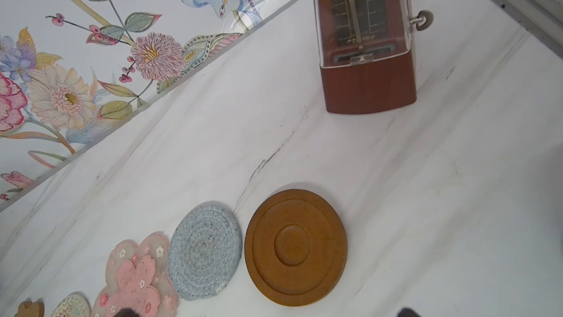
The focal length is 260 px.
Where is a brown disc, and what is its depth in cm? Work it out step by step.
Pixel: (297, 241)
Edges: (244, 247), (346, 247)
Span in the image = 346 - 244 = 102 px
Actual span ≈ 10.7 cm
Distance = focal length * actual span / span in the image = 260 * 10.7 / 102 = 27.3 cm
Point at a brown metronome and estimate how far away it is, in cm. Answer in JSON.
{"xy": [362, 0], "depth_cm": 20.5}
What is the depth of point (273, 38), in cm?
39.6
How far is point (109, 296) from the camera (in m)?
0.365
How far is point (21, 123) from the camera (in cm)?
50.1
